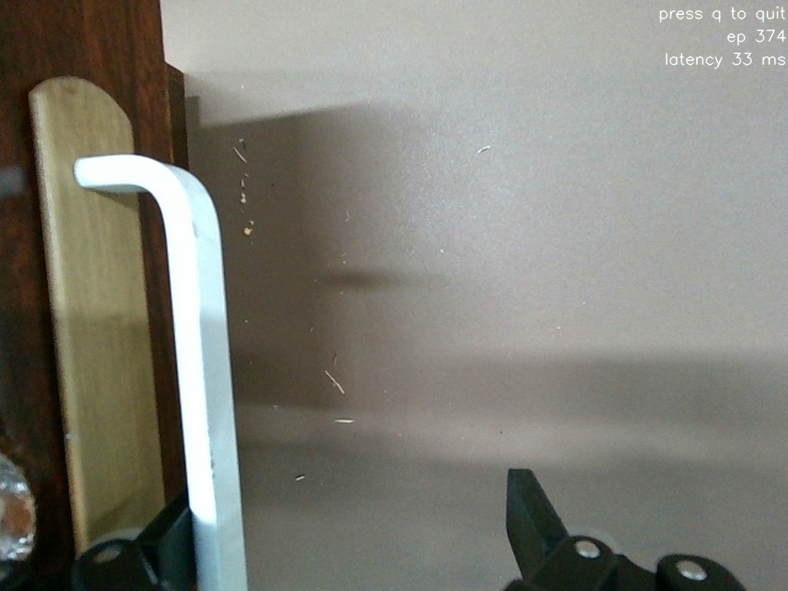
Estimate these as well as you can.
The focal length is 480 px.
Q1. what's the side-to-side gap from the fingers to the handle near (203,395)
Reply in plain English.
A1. Something like 0.038 meters to the left.

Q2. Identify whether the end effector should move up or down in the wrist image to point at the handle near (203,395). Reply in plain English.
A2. It has to go up to point at the handle near (203,395).

